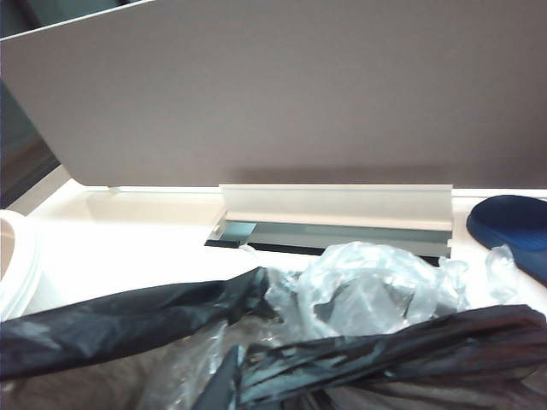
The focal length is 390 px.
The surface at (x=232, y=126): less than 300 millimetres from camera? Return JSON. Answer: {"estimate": false}
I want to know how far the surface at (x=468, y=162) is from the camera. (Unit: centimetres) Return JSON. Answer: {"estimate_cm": 52.0}
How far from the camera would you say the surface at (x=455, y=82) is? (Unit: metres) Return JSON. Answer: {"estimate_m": 0.456}
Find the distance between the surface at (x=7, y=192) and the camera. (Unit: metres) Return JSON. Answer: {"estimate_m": 2.785}
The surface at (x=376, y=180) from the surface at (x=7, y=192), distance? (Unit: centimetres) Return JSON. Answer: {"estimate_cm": 302.7}
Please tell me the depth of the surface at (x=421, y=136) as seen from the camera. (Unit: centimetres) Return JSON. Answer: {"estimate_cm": 51.6}
